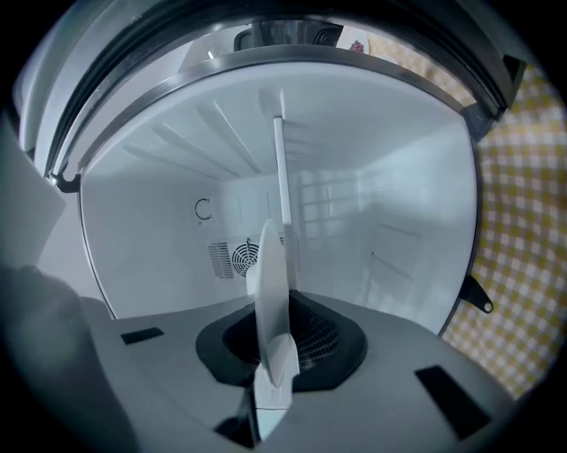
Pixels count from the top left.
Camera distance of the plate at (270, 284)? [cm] 8.6
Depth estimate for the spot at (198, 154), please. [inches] 4.8
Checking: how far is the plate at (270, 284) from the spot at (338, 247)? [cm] 22.5
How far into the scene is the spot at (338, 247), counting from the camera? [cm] 27.2
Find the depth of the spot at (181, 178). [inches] 7.2
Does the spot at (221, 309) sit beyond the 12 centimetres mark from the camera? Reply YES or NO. NO
